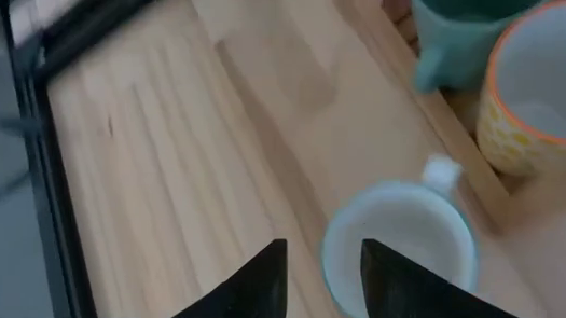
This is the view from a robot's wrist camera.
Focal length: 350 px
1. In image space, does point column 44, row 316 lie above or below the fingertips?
Point column 44, row 316 appears below the fingertips in the picture.
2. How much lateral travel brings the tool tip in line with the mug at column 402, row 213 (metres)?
Approximately 0.049m to the right.
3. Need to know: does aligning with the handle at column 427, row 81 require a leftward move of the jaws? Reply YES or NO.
NO
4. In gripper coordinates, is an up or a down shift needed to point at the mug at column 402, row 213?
Move the gripper down.
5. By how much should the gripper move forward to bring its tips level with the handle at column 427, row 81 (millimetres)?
157mm ahead.
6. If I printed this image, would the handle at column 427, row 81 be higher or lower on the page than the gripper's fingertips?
The handle at column 427, row 81 is higher in the image.
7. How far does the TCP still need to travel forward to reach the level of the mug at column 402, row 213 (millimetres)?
90mm ahead.
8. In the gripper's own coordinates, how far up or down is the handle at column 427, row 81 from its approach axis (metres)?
You'd move 0.049m up.
